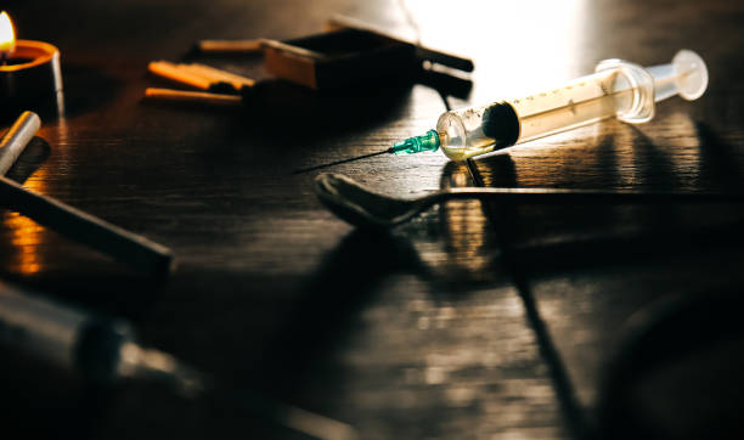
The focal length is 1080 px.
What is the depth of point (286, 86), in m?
0.369
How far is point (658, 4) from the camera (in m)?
0.467
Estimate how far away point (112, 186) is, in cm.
29.5
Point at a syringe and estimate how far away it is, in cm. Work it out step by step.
Pixel: (563, 108)
Opposite edges: (390, 152), (706, 69)
Size in pixels = √((706 − 390)² + (152 − 69)²) = 327 px
True size ≈ 9.8 cm
Distance from the camera = focal length × true size ÷ size in pixels = 1080 × 9.8 ÷ 327 = 32.4 cm
